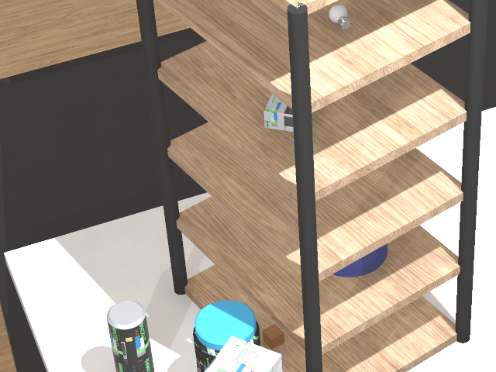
Operator: dist the cube located at (273,336) to the bulb located at (339,15)? A rough figure will do.
Robot: 0.5 m
Operator: Which is nearer in depth, the cube located at (273,336) or the bulb located at (339,15)?
Robot: the bulb
Operator: does the jar located at (222,328) exceed 1 m in distance from the camera
Robot: yep
Operator: Less than 0.9 m from the camera: is that where the surface at (243,260) is?
Robot: nope
Operator: In this image, is the surface at (131,321) over 3 m away from the camera?
Robot: nope
Operator: From the camera, how far is the surface at (406,343)? A rough figure will do.
Robot: 2.2 m
